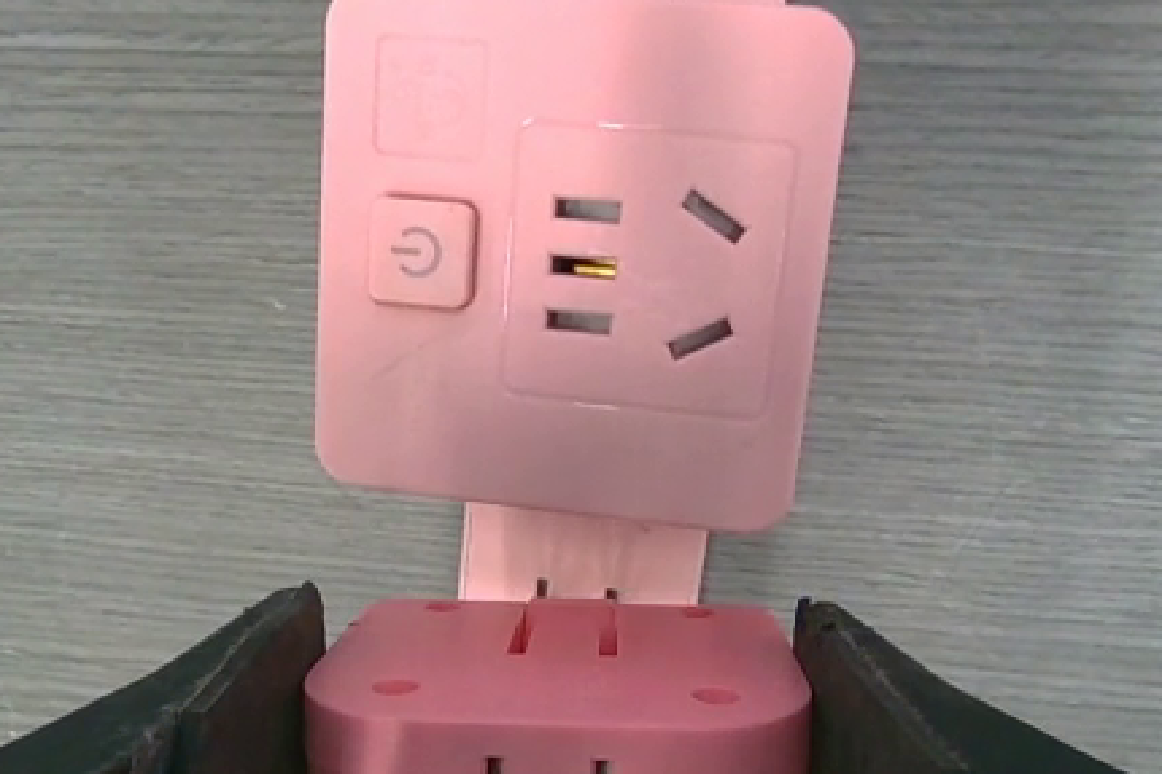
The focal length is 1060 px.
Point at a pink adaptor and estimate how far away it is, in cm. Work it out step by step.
Pixel: (583, 163)
Edges: (320, 370), (808, 386)
Size in the image = √((808 - 320)² + (386 - 370)²) = 488 px
True size ≈ 5.8 cm
Distance from the camera = focal length · true size / size in the image = 1060 · 5.8 / 488 = 12.6 cm
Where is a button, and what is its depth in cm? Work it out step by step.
Pixel: (421, 238)
Edges: (419, 305), (424, 197)
Size in the image = √((424 - 419)² + (305 - 197)²) = 108 px
True size ≈ 1.2 cm
Distance from the camera = focal length · true size / size in the image = 1060 · 1.2 / 108 = 11.8 cm
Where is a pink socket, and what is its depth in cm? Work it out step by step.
Pixel: (475, 724)
Edges: (308, 725), (807, 725)
Size in the image = 807 - 308 = 499 px
True size ≈ 5.7 cm
Distance from the camera = focal length · true size / size in the image = 1060 · 5.7 / 499 = 12.1 cm
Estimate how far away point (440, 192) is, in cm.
12.1
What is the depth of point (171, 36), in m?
0.205
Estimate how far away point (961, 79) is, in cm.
18.7
